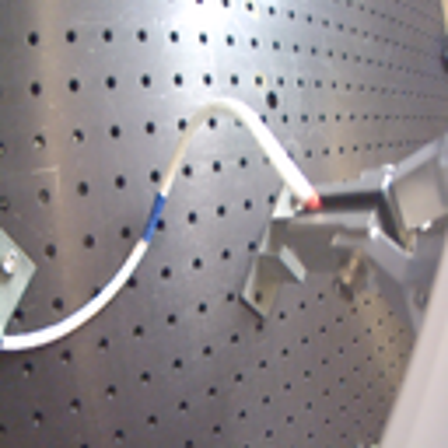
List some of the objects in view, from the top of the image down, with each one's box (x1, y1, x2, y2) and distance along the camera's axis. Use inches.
metal bracket: [242, 189, 304, 318], 10.9 in
metal bracket: [0, 228, 35, 336], 7.3 in

